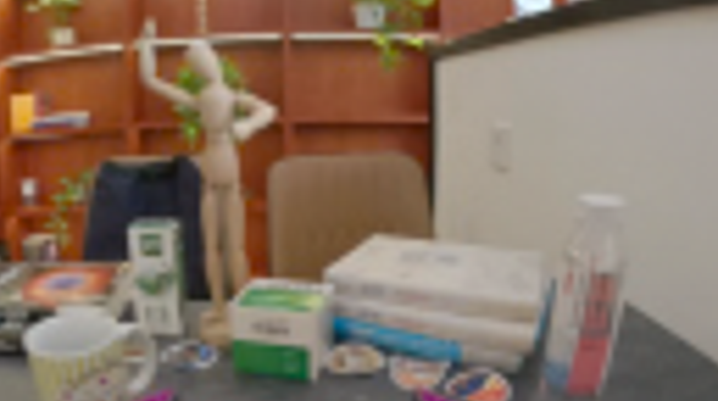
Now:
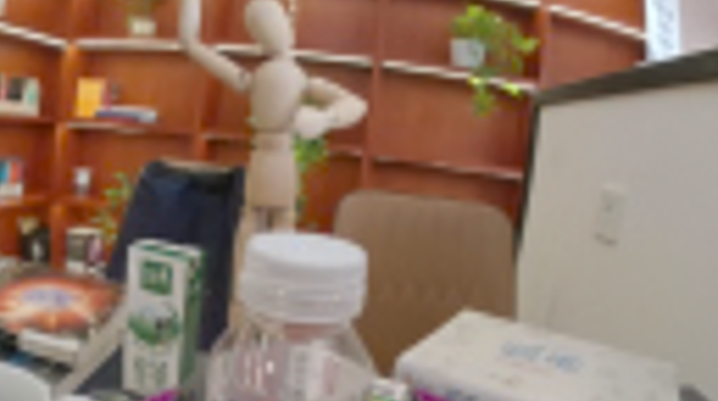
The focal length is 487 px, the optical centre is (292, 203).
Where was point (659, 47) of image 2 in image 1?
[528, 1]
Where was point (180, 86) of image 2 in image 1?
[106, 87]
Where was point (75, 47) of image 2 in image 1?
[2, 66]
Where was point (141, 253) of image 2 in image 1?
[138, 230]
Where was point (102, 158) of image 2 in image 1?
[45, 167]
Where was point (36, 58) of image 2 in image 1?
out of view
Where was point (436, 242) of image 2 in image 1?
[357, 191]
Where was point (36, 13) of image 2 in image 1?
out of view
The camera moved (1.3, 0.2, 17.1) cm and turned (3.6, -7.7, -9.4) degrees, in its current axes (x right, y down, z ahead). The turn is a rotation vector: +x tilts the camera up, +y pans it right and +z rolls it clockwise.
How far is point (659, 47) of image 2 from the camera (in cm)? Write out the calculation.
Match in image 1: (528, 1)
Lens distortion: too large to triangulate
Depth ≈ 62.4 cm
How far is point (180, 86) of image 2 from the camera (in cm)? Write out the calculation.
Match in image 1: (106, 87)
Lens distortion: too large to triangulate
Depth ≈ 240.8 cm
